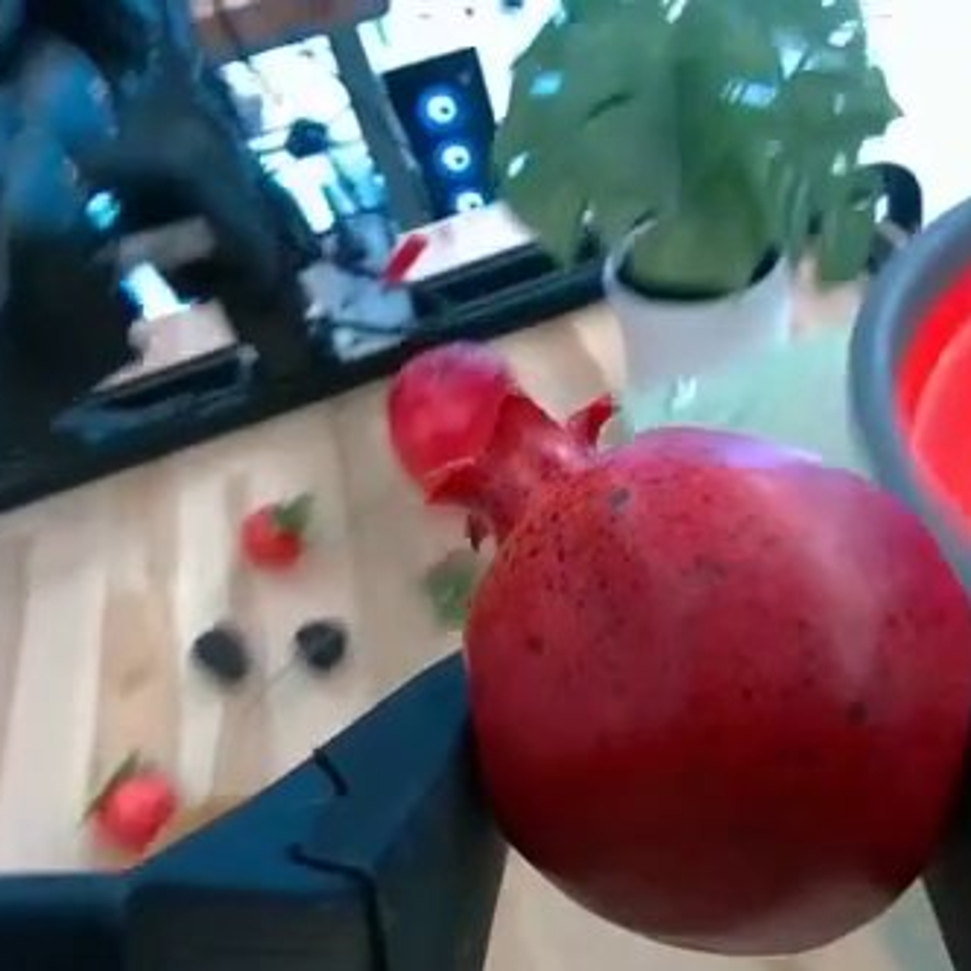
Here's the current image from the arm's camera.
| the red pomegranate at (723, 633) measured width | 4.4 cm |
